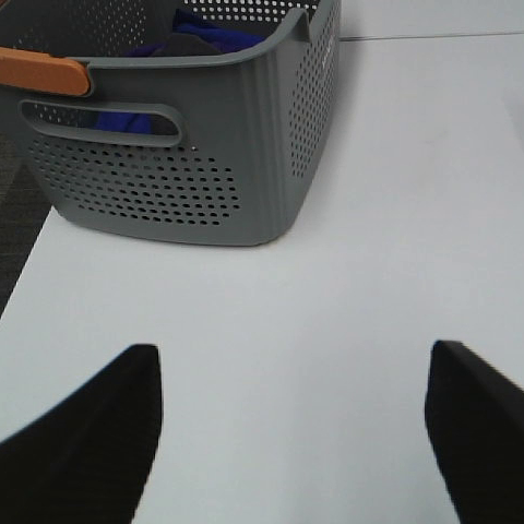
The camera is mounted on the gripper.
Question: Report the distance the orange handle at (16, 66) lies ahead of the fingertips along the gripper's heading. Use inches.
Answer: The orange handle at (16, 66) is 10.3in ahead.

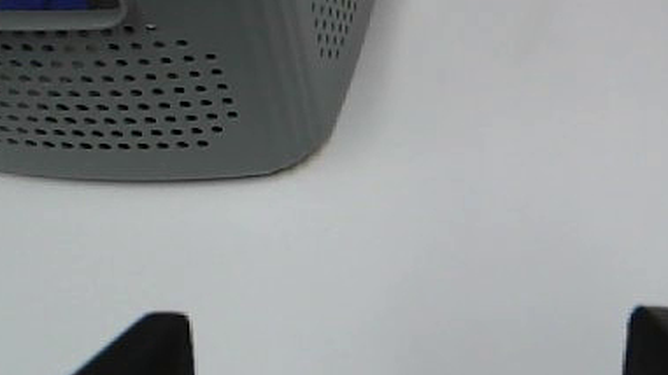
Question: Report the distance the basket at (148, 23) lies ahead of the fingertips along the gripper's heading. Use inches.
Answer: The basket at (148, 23) is 10.6in ahead.

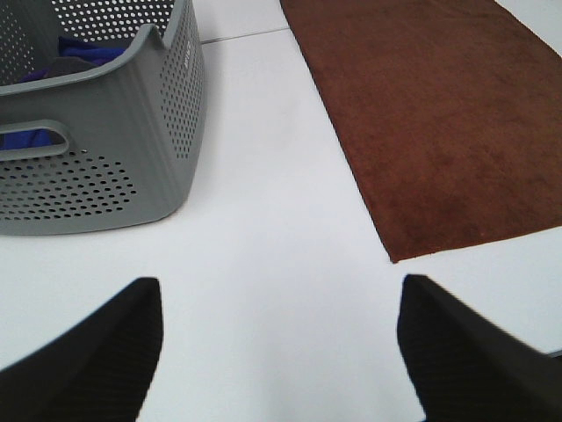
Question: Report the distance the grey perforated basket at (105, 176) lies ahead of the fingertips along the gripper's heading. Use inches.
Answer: The grey perforated basket at (105, 176) is 10.6in ahead.

